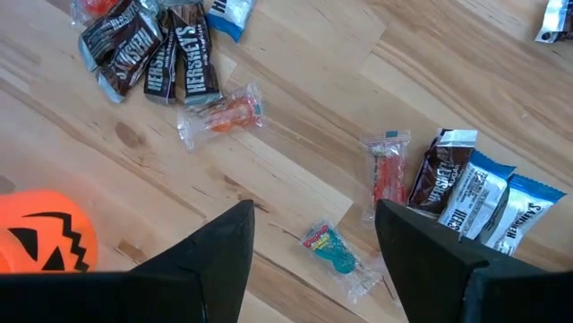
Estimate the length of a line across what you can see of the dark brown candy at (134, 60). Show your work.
Real span ≈ 2.6 cm
Endpoints: (116, 49), (145, 67)
Apparent span = √((145 - 116)² + (67 - 49)²) = 34 px
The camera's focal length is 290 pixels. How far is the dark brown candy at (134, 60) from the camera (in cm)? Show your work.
Depth = focal length · real span / apparent span = 290 · 2.6 / 34 = 22.2 cm
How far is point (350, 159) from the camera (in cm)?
24.0
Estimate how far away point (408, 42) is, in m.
0.217
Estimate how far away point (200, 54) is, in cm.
23.0
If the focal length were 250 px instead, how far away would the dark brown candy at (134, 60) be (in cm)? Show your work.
Depth = focal length · real span / apparent span = 250 · 2.6 / 34 = 19.1 cm
